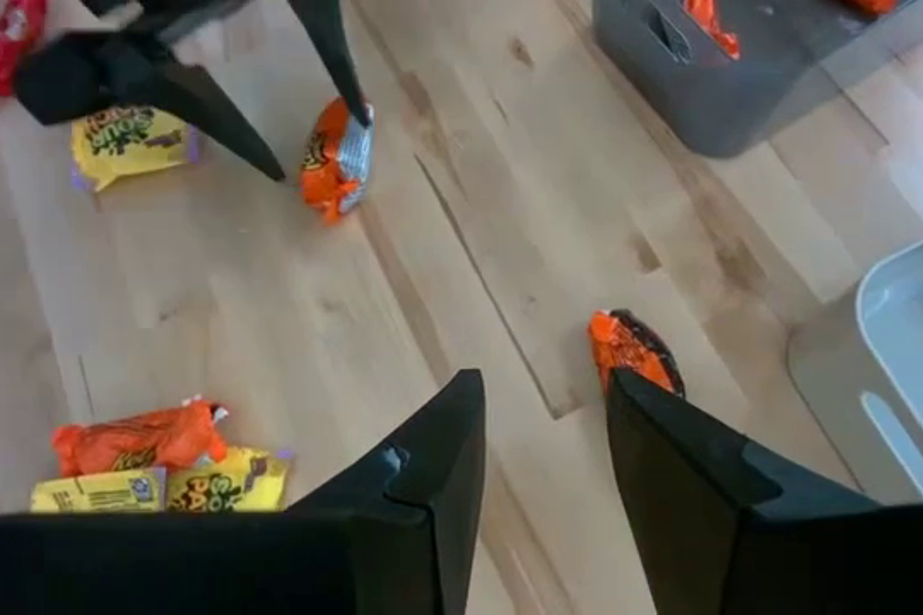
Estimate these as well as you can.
depth reading for the small orange packet located at [634, 352]: 262mm
the small orange packet located at [634, 352] left-right relation to gripper: right
